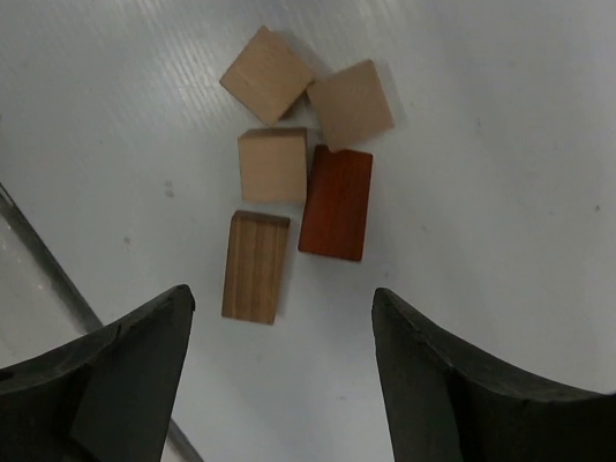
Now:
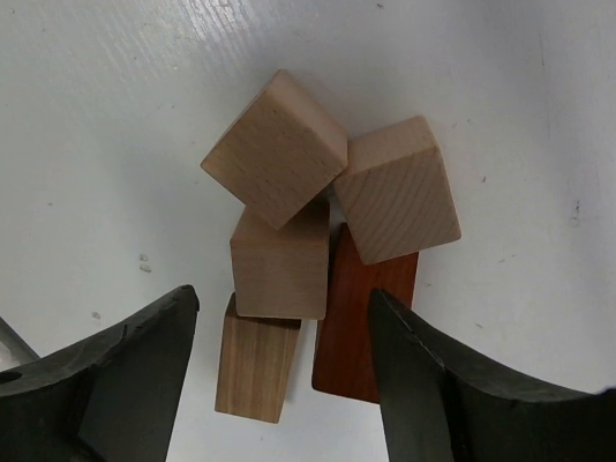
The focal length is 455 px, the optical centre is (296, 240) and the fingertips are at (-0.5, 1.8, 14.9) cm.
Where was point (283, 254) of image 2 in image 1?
[275, 148]
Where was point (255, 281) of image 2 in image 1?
[255, 172]
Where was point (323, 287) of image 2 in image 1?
[304, 172]
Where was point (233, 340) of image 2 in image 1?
[237, 243]
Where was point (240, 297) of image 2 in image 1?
[245, 188]
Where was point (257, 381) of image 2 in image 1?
[256, 282]
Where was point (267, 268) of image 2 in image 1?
[264, 160]
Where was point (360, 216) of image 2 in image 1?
[326, 112]
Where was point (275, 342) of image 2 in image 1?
[269, 241]
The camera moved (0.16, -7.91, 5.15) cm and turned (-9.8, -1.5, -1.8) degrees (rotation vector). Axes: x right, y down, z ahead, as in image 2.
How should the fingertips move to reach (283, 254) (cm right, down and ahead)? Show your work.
In image 1: (275, 148)
Lens distortion: small
Without the rotation = (275, 148) rotated by (9.8, 1.5, 1.8) degrees = (290, 63)
Disparity in y = 63 − 254 = -191 px
Pixels from centre = 63 − 240 = -177 px
Depth = (focal length × move down − pixels from centre × move ahead) / disparity = (455 × (-7.91) − (-177) × 5.15) / (-191) = (-3599.05 − (-911.55)) / (-191) = -2687.5 / (-191) = 14.1 cm
Right of the camera = (x − centre x) × depth / focal length = (283 − 296) × 14.1 / 455 = -0.4 cm
Down from the camera = (y − centre y) × depth / focal length = (254 − 240) × 14.1 / 455 = 0.4 cm
From the fingertips = (right, down, depth) − fingertips = (-0.4, 0.4, 14.1) − (-0.5, 1.8, 14.9) = (0.1, -1.4, -0.8) cm
Between the fingers? maybe
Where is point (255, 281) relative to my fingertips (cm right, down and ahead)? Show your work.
In image 1: (255, 172)
Lens distortion: small
Without the rotation = (255, 172) rotated by (9.8, 1.5, 1.8) degrees = (269, 89)
Disparity in y = 89 − 281 = -192 px
Pixels from centre = 89 − 240 = -151 px
Depth = (focal length × move down − pixels from centre × move ahead) / disparity = (455 × (-7.91) − (-151) × 5.15) / (-192) = (-3599.05 − (-777.65)) / (-192) = -2821.4 / (-192) = 14.7 cm
Right of the camera = (x − centre x) × depth / focal length = (255 − 296) × 14.7 / 455 = -1.3 cm
Down from the camera = (y − centre y) × depth / focal length = (281 − 240) × 14.7 / 455 = 1.3 cm
From the fingertips = (right, down, depth) − fingertips = (-1.3, 1.3, 14.7) − (-0.5, 1.8, 14.9) = (-0.8, -0.5, -0.2) cm
Between the fingers? yes
